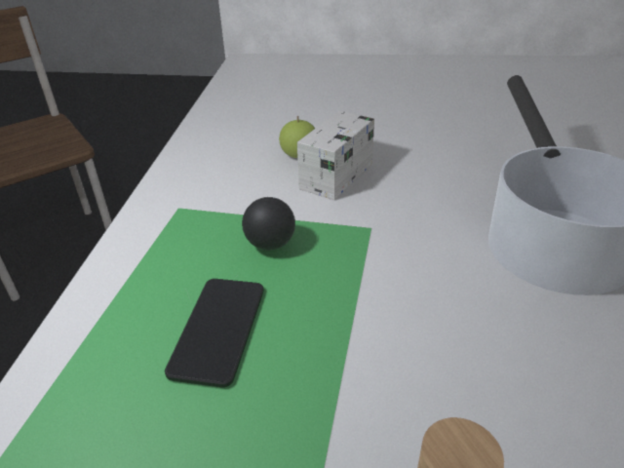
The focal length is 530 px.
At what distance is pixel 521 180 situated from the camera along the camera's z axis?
2.259 ft

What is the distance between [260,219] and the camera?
62.6 centimetres

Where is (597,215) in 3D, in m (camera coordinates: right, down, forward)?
(0.365, -0.023, 0.692)

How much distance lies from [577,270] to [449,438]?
0.44m

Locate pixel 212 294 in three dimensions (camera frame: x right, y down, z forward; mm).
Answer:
(-113, 69, 595)

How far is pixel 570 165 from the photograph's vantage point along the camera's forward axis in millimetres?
680

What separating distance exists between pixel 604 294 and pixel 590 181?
0.522 feet

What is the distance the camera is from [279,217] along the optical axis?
0.63 metres

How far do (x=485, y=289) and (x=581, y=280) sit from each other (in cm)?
9.9

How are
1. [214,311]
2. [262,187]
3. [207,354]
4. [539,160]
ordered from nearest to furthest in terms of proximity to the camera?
[207,354]
[214,311]
[539,160]
[262,187]

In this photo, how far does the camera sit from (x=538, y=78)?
1.10 metres

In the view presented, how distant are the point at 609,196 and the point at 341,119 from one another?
36.8cm

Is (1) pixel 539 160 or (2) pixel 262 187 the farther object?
(2) pixel 262 187

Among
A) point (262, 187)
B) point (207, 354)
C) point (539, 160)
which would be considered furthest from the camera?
point (262, 187)

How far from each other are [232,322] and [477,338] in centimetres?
25.4

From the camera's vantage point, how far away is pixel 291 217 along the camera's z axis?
643 millimetres

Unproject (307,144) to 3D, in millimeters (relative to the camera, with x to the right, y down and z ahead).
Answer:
(-7, -123, 729)

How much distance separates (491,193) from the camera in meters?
0.76

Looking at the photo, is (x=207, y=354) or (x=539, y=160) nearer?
(x=207, y=354)

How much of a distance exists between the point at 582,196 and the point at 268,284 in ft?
1.38

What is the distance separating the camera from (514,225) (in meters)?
0.60

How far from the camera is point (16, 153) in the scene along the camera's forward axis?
5.789ft
